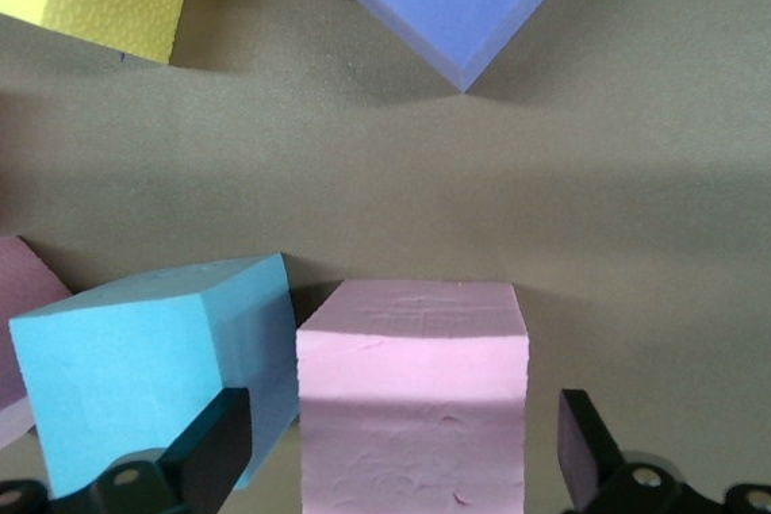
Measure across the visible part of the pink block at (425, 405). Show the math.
True size ≈ 6.1 cm
Endpoints: (300, 403), (523, 408)
Apparent size = √((523 − 300)² + (408 − 403)²) = 223 px
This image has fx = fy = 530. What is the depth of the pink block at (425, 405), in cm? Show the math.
Distance = focal length × true size ÷ apparent size = 530 × 6.1 ÷ 223 = 14.5 cm
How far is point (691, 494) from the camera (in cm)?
10.6
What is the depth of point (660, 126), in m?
0.187
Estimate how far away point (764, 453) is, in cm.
20.2
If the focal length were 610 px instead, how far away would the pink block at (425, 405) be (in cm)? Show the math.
Distance = focal length × true size ÷ apparent size = 610 × 6.1 ÷ 223 = 16.7 cm
